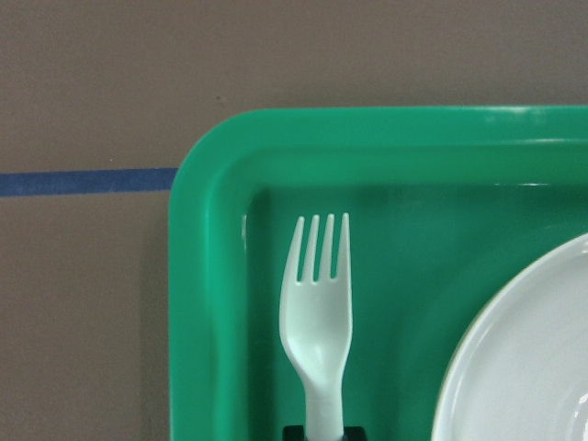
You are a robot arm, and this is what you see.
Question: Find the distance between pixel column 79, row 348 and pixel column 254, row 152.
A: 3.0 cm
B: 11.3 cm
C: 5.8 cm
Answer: B

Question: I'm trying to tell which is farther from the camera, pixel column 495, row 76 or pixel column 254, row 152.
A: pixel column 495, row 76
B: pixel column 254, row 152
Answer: A

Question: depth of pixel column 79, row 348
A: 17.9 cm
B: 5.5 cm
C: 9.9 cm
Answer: A

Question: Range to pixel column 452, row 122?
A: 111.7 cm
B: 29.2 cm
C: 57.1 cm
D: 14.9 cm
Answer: D

